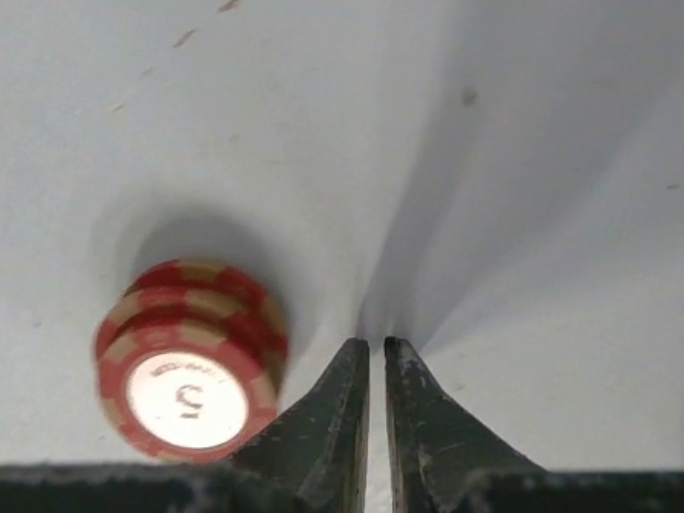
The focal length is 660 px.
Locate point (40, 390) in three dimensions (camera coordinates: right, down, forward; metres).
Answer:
(-0.076, 0.034, 0.169)

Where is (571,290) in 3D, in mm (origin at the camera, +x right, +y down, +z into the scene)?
(49, 7, 137)

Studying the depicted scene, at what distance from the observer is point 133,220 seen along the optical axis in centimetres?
14.4

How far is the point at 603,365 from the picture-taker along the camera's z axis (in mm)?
144

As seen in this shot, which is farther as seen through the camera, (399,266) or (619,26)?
(399,266)

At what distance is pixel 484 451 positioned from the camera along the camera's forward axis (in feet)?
0.266

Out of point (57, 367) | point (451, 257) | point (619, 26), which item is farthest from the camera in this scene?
point (57, 367)

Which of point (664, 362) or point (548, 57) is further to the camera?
point (664, 362)

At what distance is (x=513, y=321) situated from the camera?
0.466ft

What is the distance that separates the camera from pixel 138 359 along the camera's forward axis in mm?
139

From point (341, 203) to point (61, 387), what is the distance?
89 millimetres

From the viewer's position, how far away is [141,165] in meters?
0.138

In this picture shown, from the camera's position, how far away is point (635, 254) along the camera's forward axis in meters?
0.131

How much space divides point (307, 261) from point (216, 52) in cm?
4.6

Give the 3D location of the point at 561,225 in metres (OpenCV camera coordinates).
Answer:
(0.044, -0.006, 0.131)

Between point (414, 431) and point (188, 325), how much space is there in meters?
0.061

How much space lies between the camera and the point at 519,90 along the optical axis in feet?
0.396

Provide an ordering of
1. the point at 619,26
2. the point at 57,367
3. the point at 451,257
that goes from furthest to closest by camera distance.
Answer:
the point at 57,367
the point at 451,257
the point at 619,26

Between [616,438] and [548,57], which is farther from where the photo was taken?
[616,438]

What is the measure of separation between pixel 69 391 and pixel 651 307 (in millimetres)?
140

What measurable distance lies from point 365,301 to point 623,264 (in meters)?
0.055

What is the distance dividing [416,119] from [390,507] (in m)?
0.104

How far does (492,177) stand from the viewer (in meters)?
0.129
